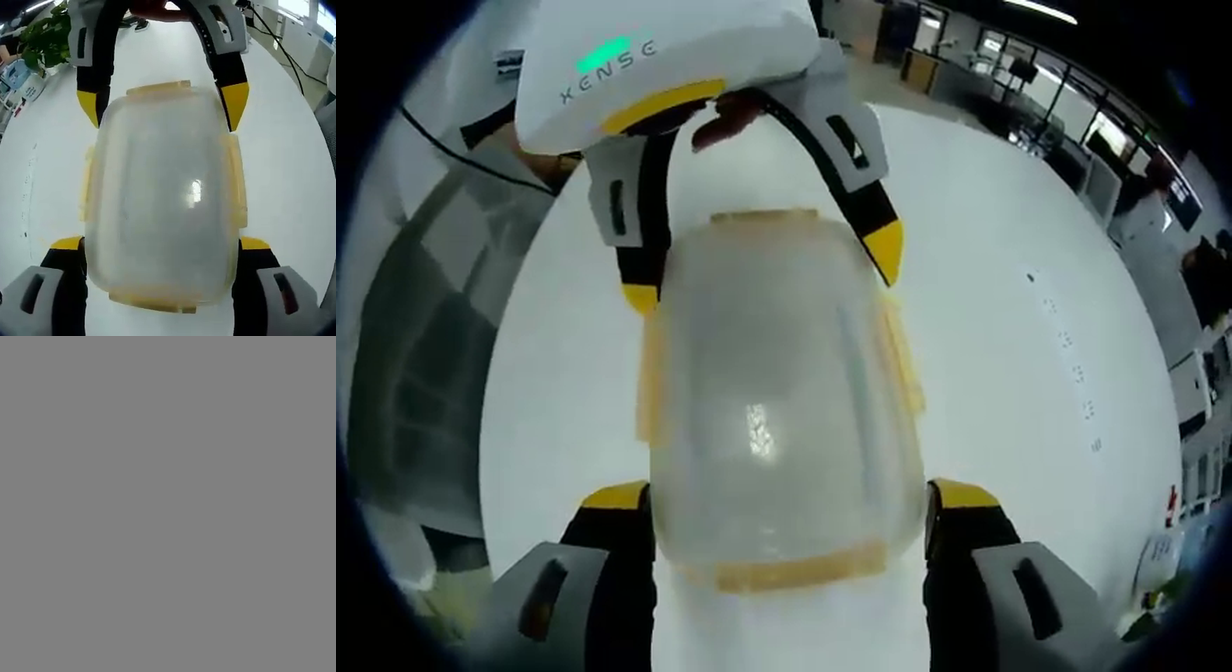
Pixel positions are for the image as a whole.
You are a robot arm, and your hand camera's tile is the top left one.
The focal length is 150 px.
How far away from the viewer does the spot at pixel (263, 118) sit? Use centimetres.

Depth: 17.2 centimetres.

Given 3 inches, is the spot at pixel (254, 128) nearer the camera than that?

No

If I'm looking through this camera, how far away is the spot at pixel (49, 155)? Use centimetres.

Looks like 22.7 centimetres.

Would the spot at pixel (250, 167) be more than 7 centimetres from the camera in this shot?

Yes

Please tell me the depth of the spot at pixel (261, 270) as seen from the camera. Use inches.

2.1 inches, roughly.

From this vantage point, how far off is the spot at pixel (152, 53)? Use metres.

Its depth is about 0.271 metres.

